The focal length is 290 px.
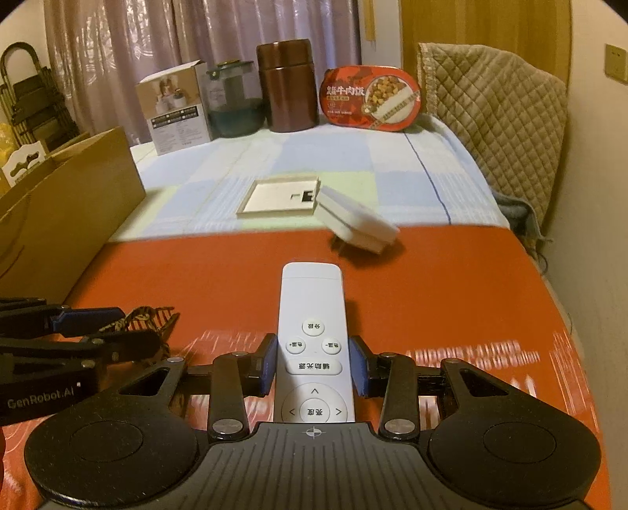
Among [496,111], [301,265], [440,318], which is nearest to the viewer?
[301,265]

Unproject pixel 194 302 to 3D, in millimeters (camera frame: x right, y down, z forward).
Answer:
(-103, 27, 240)

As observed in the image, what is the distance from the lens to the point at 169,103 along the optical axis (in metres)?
0.480

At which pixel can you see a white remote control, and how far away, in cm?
(311, 314), 14.9 cm

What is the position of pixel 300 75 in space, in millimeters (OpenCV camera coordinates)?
(-25, -374, 469)

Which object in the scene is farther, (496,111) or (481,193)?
(496,111)

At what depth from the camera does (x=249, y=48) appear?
3.622ft

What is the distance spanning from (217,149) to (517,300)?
0.543m

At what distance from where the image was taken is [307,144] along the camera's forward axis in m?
0.477

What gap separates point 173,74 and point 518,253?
643 mm

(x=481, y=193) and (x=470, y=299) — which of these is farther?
(x=481, y=193)

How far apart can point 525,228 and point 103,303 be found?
882 millimetres

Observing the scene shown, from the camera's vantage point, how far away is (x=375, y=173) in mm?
375

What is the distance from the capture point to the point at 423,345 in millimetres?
190

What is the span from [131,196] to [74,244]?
0.135 metres

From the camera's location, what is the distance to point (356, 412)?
0.484ft

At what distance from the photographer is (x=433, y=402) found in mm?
146

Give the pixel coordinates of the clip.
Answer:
(146,316)

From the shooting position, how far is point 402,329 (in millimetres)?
202
